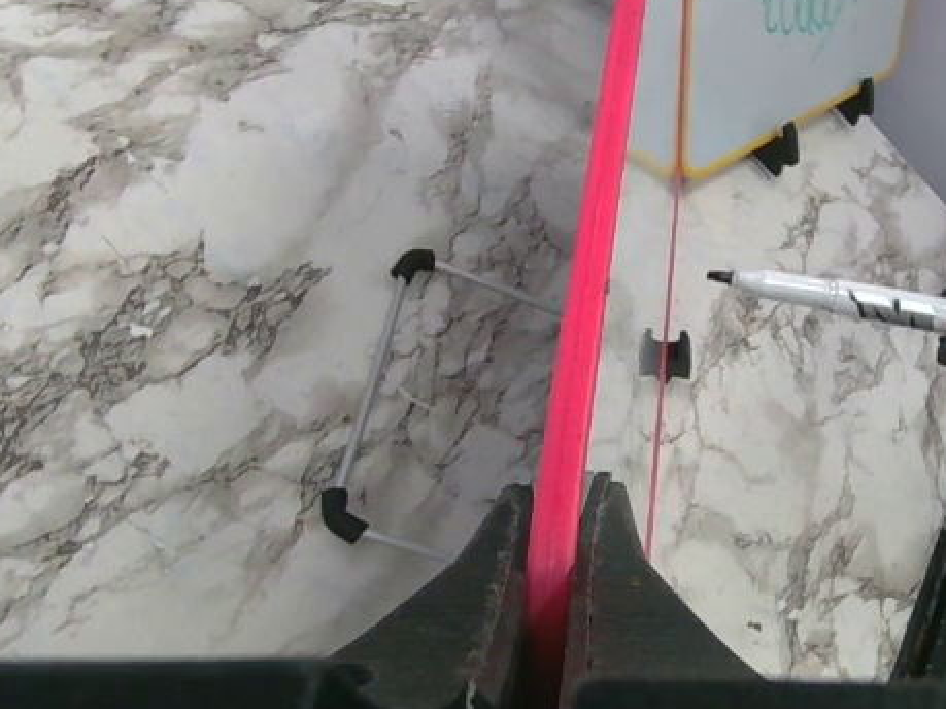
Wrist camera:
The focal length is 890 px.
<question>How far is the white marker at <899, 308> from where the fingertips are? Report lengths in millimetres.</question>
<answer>142 mm.</answer>
